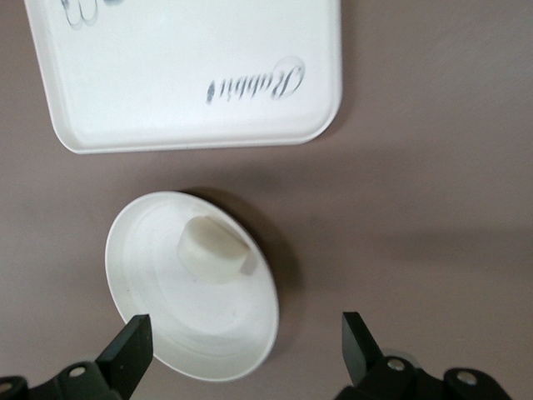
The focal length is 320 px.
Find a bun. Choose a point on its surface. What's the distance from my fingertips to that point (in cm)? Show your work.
Where the fingertips would meet: at (247, 318), depth ≈ 16.4 cm
Bun: at (216, 248), depth ≈ 27.5 cm
Forward = object depth − fingertip depth = 27.5 − 16.4 = 11.1 cm
Right of the fingertips ≈ -3.4 cm
Down from the fingertips ≈ -1.9 cm
Total distance = √(forward² + right² + down²) = √(11.1² + (-3.4)² + (-1.9)²) = 11.8 cm
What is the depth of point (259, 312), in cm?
29.1
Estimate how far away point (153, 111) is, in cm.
29.3
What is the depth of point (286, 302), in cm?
29.6
